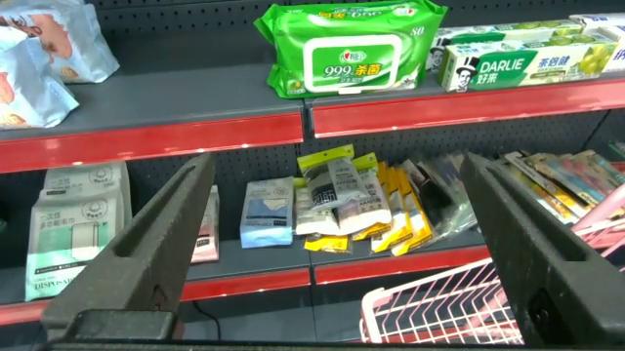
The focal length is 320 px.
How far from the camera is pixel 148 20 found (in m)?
0.591

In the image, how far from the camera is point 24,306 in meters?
0.667

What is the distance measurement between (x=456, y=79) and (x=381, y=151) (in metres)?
0.457

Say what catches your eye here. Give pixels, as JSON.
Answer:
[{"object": "pink wire cart", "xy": [440, 302]}]

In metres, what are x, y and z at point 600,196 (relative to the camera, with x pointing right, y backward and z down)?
(0.708, -0.766, 0.050)

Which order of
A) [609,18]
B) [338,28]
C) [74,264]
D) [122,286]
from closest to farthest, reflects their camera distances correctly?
[122,286] → [338,28] → [609,18] → [74,264]

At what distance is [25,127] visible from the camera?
1.278 ft

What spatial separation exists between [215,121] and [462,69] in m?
0.315

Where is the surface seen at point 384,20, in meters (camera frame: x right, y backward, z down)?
(0.082, -0.347, -0.170)

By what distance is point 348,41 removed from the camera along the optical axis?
35.5cm

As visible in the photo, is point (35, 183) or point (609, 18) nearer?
point (609, 18)

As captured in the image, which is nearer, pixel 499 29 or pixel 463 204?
pixel 499 29

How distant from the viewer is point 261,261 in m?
0.717

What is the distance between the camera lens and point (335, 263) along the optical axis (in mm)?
704

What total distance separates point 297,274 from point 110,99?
19.17 inches

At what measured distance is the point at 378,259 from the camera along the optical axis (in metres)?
0.706

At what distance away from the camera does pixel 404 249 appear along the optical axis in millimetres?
696

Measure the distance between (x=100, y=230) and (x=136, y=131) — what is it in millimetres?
437
